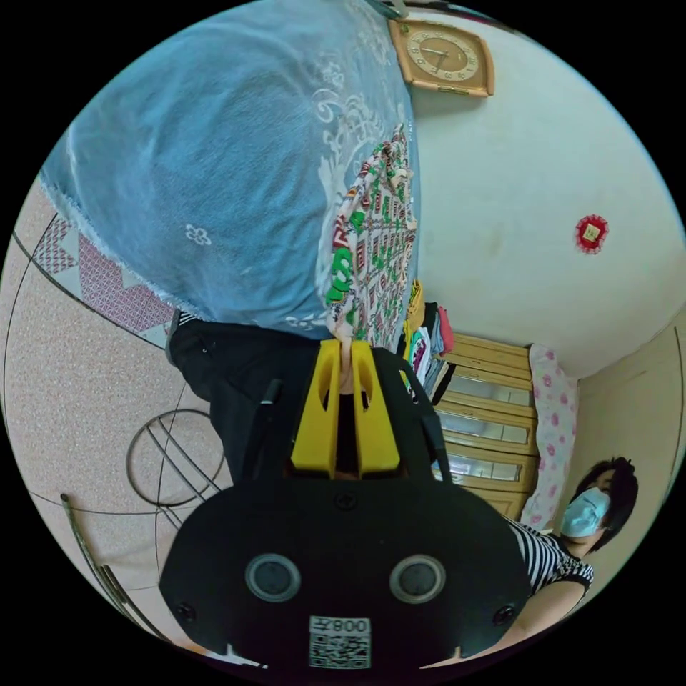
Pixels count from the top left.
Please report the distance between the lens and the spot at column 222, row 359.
30.6 cm
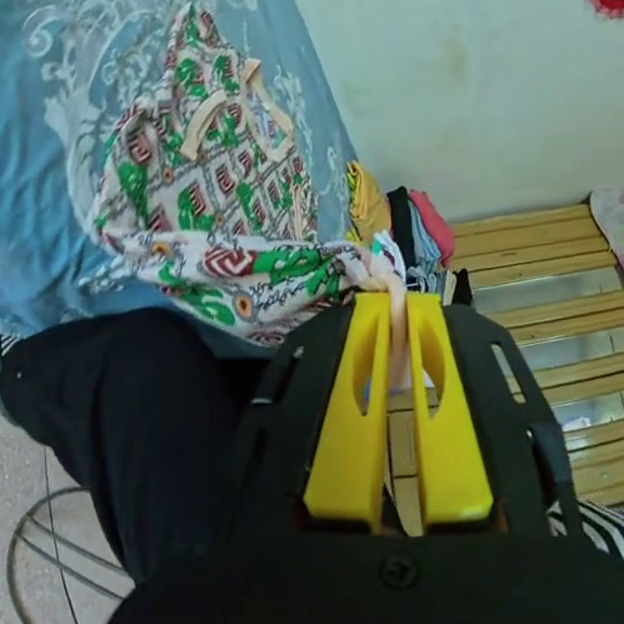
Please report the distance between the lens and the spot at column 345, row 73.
121.9 cm
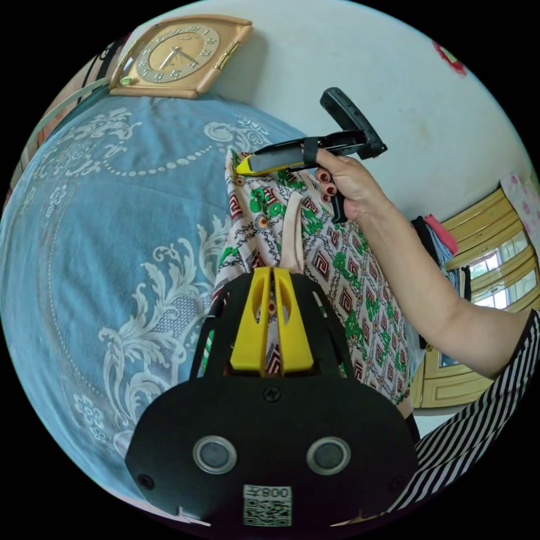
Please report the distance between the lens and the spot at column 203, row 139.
24.5 cm
